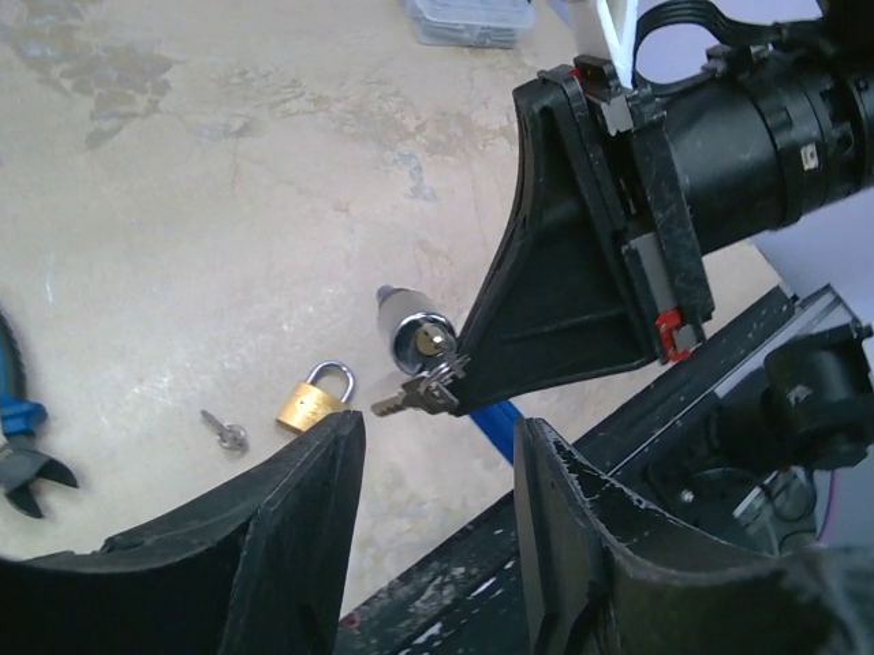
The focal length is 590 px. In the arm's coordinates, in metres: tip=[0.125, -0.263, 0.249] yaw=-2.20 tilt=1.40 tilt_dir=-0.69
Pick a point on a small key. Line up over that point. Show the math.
Small key: pixel (231, 433)
Going straight down, the gripper lands at: (300, 574)
Offset right in the picture ≈ -0.054 m
Offset up in the picture ≈ 0.077 m
Picture right, in the arm's axes = (cos(yaw), sin(yaw)) = (cos(-2.20), sin(-2.20)) = (-0.589, -0.808)
Picture up, in the arm's axes = (-sin(yaw), cos(yaw)) = (0.808, -0.589)
Move = offset right × picture right + offset up × picture up = -0.054 × (-0.589, -0.808) + 0.077 × (0.808, -0.589) = (0.094, -0.002) m
New position = tip + move = (0.125, -0.263) + (0.094, -0.002) = (0.219, -0.265) m
Distance to move = √(0.094² + (-0.002)²) = 0.094 m
Lined up already (within 0.02 m)? 0.094 ≥ 0.02, so no
